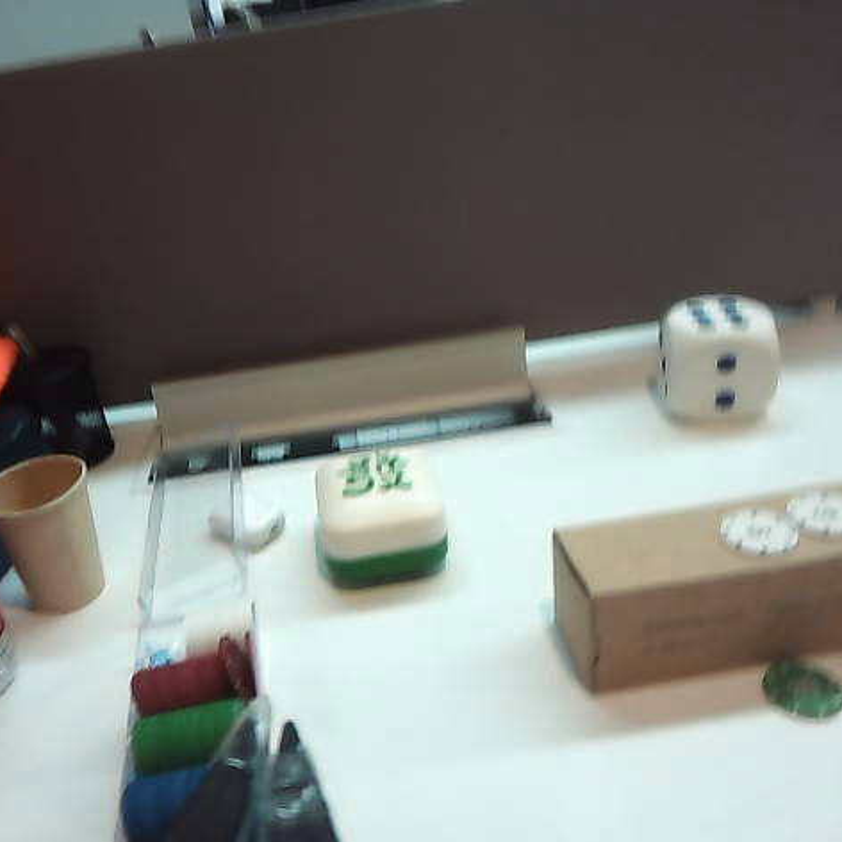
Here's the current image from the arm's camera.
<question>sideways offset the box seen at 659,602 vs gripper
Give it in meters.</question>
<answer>0.172 to the right</answer>
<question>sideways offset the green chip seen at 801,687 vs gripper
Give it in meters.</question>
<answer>0.250 to the right</answer>
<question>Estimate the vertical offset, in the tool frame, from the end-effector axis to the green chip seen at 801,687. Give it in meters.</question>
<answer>0.250 down</answer>
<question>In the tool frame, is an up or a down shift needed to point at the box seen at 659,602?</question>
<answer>down</answer>
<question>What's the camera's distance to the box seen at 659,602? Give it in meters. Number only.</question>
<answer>0.425</answer>
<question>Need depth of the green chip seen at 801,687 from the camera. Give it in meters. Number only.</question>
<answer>0.432</answer>
